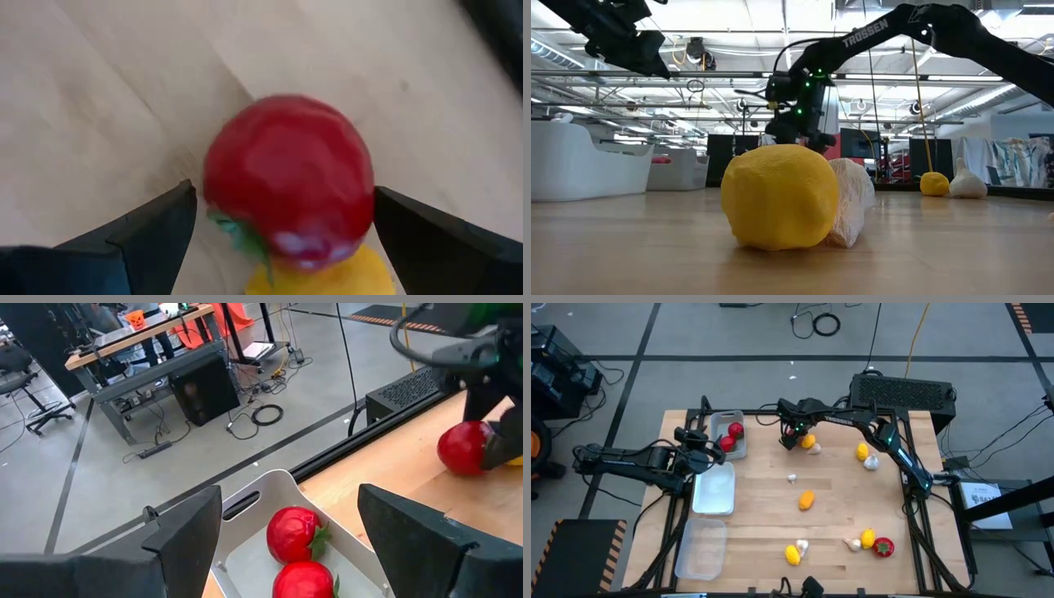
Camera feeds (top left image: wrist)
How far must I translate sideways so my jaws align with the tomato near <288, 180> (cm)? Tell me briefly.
Estimate: 0.2 cm to the left.

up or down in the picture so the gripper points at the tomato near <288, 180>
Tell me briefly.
In the picture, up.

